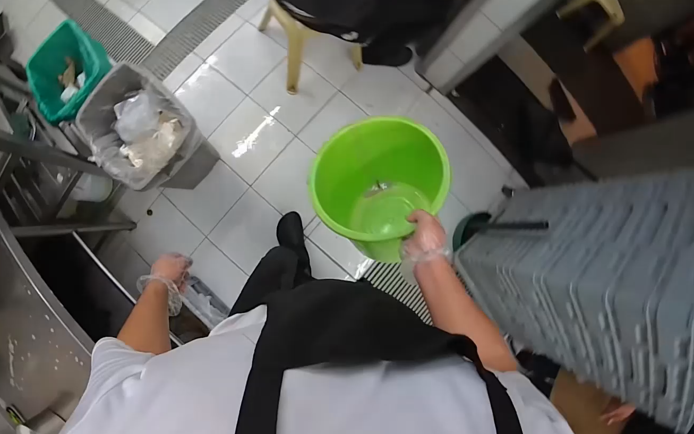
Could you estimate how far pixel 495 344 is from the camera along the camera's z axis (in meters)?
0.42

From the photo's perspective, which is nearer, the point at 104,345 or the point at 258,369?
the point at 258,369

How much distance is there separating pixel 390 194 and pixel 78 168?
3.367 ft

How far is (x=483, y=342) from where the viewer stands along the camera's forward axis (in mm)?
424

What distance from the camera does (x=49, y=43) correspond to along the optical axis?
732 millimetres

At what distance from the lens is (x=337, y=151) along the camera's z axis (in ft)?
2.50

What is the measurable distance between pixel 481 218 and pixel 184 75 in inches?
62.58

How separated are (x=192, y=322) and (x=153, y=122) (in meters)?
0.77

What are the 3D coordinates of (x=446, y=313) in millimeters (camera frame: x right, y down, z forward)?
(160, 150, 483)

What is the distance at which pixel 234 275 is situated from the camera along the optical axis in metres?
1.33

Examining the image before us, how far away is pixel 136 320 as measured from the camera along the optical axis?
0.41 m

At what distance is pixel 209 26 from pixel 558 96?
2046mm

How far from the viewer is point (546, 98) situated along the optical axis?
1.52 meters

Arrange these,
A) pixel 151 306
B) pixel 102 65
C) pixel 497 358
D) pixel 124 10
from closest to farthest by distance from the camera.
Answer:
pixel 497 358 → pixel 151 306 → pixel 102 65 → pixel 124 10

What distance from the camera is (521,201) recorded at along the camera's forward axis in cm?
132.1

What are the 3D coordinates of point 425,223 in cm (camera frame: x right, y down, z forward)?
(14.2, 1.3, 57.6)

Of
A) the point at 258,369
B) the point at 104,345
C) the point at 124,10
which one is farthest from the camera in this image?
the point at 124,10

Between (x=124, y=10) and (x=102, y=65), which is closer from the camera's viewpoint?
(x=102, y=65)

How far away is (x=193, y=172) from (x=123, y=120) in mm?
462

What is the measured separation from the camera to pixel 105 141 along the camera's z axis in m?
0.83

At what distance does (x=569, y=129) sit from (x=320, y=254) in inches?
61.41

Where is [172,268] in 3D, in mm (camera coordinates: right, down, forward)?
(-343, 107, 581)
